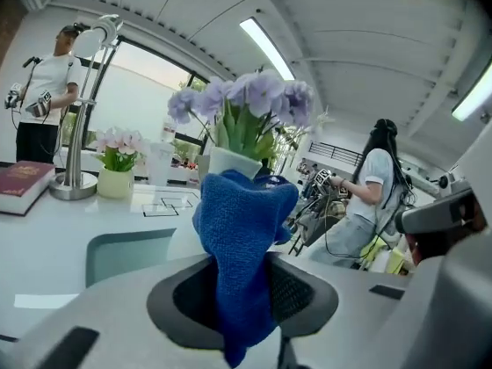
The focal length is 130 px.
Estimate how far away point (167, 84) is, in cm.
213.0
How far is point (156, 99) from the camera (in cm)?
212.5
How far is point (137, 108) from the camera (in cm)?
194.0
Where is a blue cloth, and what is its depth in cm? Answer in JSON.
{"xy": [242, 241], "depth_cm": 7.4}
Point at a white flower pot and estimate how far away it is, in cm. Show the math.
Position in the image: (228, 161)
Endpoints: (210, 159), (261, 167)
Span in pixels = √((261 − 210)² + (167 − 159)²) = 52 px
Actual span ≈ 5.2 cm
Depth = focal length × actual span / span in pixels = 130 × 5.2 / 52 = 13.0 cm
